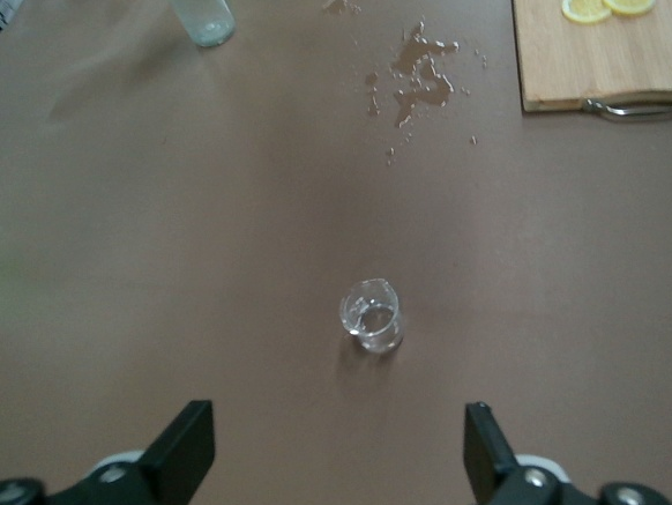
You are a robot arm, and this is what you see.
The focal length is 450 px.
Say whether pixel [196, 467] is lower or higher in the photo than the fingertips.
lower
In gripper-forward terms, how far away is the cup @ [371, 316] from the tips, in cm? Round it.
about 26 cm
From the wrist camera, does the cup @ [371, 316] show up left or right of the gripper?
right
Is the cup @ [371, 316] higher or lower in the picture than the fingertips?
higher
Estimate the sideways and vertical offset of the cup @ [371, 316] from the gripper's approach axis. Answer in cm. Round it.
right 1 cm, then down 3 cm
